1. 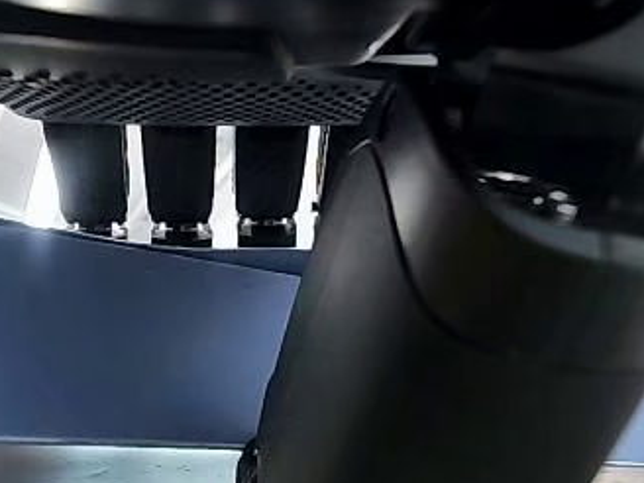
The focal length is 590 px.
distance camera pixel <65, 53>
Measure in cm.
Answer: 5.7 centimetres.
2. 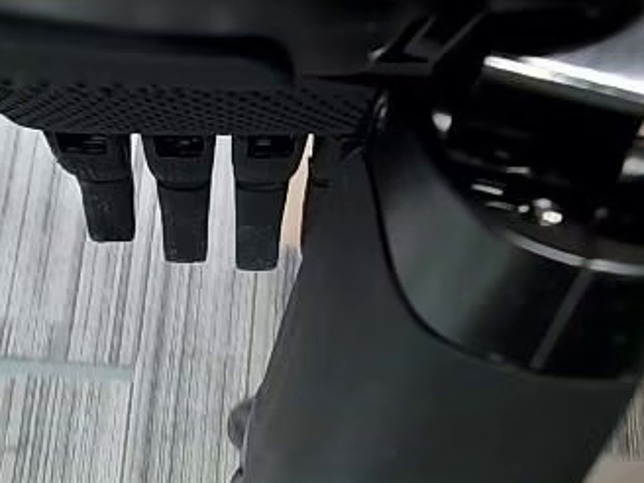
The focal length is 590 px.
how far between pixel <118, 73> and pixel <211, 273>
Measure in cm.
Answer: 54.1 centimetres.
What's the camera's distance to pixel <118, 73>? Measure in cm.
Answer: 6.0 centimetres.
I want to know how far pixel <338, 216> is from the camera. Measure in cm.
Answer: 6.5 centimetres.
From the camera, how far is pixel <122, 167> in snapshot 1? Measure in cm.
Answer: 12.4 centimetres.
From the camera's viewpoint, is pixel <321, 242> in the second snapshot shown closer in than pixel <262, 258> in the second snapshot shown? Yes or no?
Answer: Yes.
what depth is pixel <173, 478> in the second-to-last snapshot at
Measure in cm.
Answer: 12.0 centimetres.
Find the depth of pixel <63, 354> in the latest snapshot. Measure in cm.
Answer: 55.8 centimetres.
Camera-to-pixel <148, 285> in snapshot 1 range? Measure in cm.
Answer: 11.3 centimetres.
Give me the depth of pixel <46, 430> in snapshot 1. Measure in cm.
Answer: 9.7 centimetres.
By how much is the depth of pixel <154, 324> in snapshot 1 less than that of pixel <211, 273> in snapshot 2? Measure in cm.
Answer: 48.0 centimetres.
